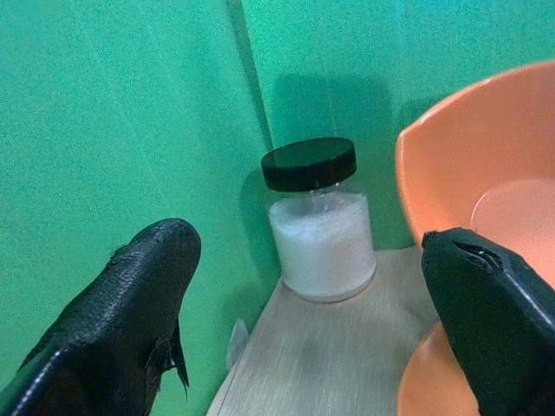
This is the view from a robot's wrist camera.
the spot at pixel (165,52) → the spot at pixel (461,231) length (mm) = 270
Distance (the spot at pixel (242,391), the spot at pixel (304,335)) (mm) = 78
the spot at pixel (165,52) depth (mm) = 281
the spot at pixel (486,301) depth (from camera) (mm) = 72
